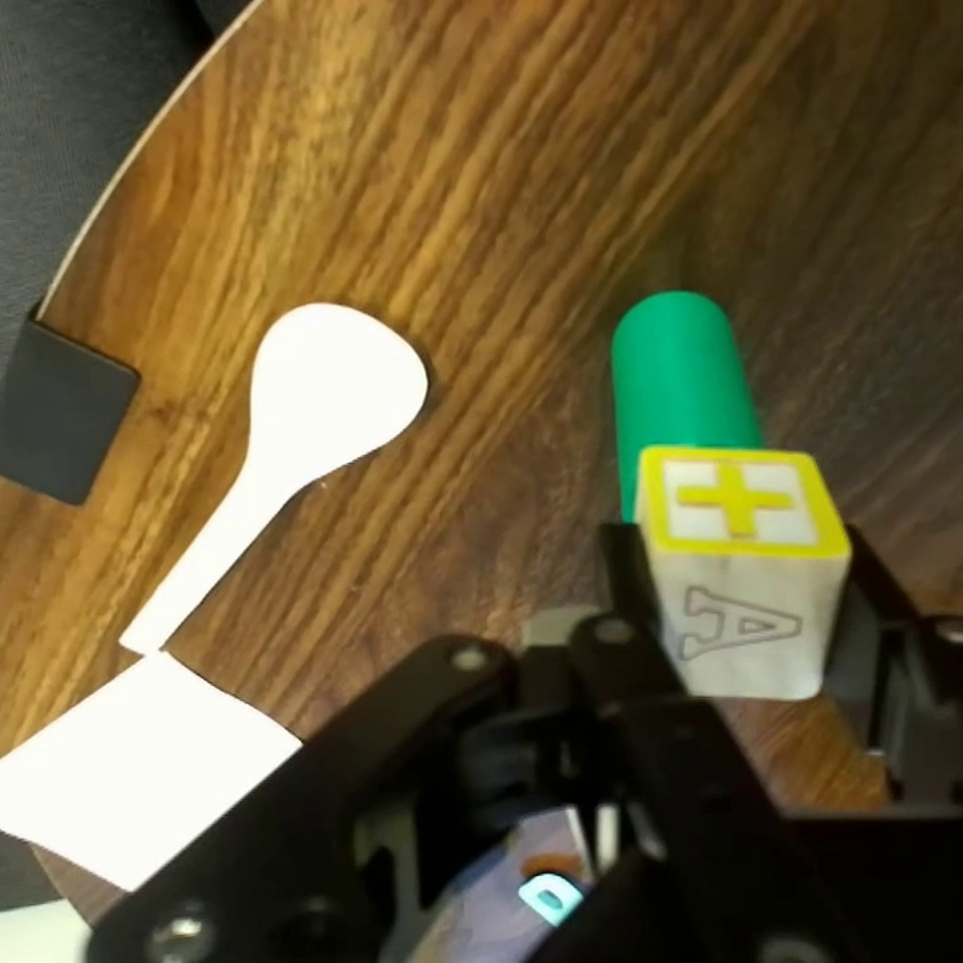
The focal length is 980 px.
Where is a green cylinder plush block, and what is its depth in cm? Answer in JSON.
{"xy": [681, 375], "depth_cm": 19.4}
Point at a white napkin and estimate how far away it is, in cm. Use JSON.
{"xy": [130, 768], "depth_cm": 33.3}
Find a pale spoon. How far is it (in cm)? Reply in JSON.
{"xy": [327, 389], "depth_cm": 22.7}
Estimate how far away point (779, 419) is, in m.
0.24
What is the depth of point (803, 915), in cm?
7.2
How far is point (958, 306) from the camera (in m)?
0.22
